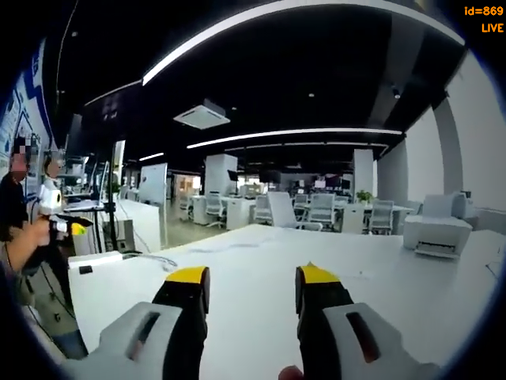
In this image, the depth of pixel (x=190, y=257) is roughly 55.1 centimetres.
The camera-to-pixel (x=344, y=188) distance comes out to 485.3 centimetres.
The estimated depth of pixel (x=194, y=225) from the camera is 411.9 centimetres.
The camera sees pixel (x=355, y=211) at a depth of 258.7 centimetres.
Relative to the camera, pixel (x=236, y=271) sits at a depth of 48.5 centimetres.
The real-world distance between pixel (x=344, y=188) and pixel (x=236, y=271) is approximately 534.3 centimetres.
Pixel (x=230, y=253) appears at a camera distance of 63.6 centimetres.
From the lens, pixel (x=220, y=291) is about 36.3 centimetres away.
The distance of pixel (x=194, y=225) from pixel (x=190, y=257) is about 384.0 centimetres.
